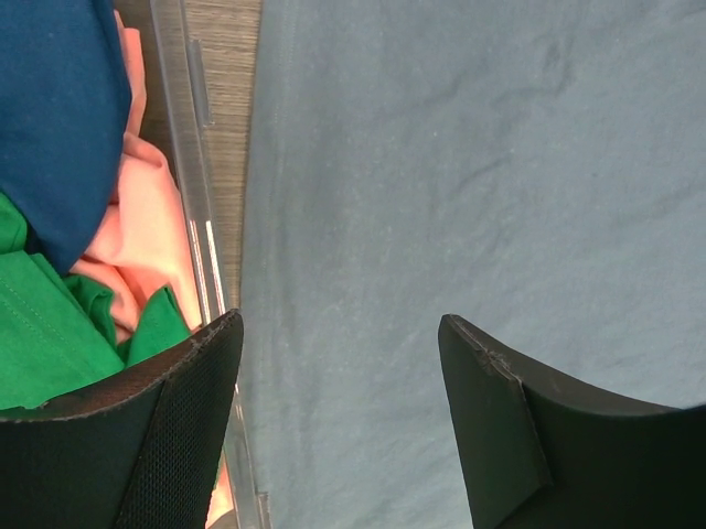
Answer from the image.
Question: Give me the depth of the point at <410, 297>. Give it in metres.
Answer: Close to 0.312 metres.

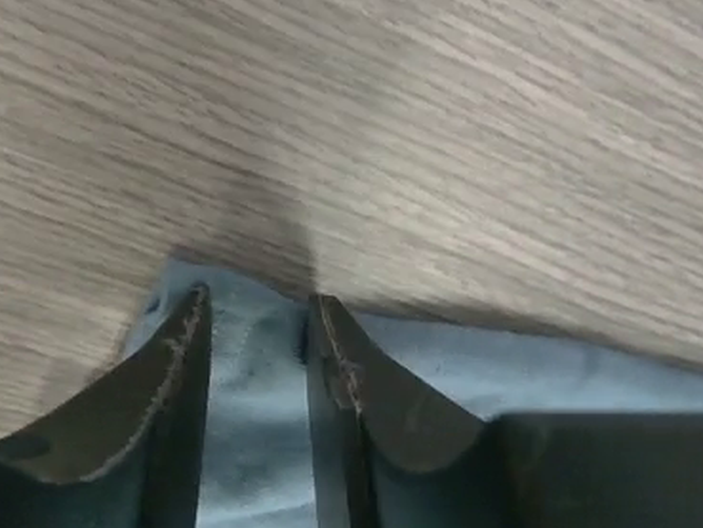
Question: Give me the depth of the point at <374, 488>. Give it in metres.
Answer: Close to 0.070 metres.

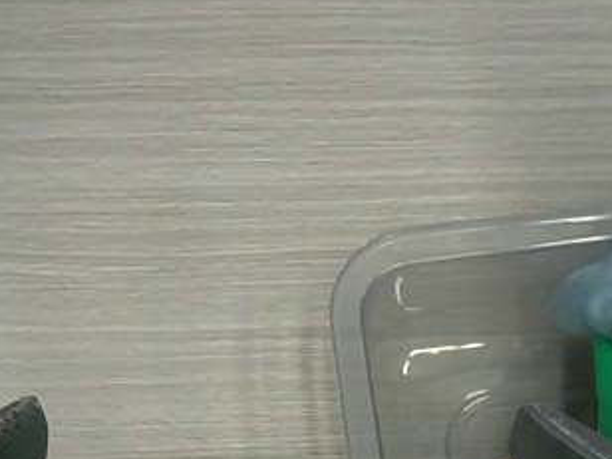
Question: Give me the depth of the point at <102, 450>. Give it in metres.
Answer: Close to 0.389 metres.

